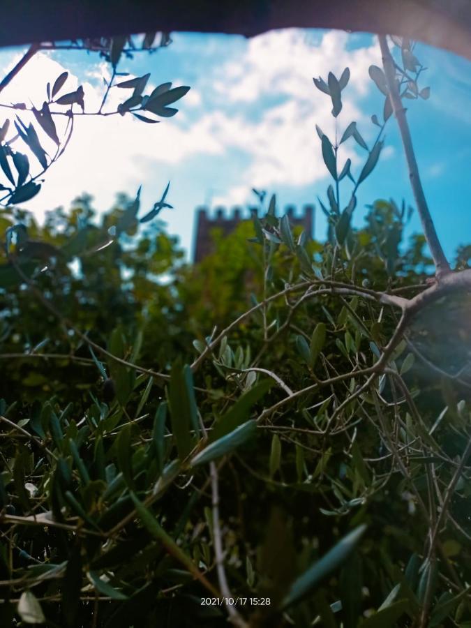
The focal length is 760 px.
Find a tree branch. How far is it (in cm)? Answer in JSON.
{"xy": [412, 162], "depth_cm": 73.7}
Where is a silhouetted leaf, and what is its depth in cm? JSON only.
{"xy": [345, 221], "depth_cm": 62.2}
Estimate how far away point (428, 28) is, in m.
0.61
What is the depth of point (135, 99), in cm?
73.9
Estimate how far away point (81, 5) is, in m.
0.54
